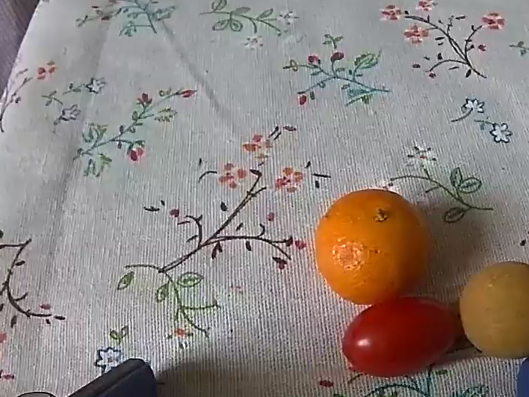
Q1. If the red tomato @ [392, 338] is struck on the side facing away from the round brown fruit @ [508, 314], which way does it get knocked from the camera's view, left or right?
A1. right

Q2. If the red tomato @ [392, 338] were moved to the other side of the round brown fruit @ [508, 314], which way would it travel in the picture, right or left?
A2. right

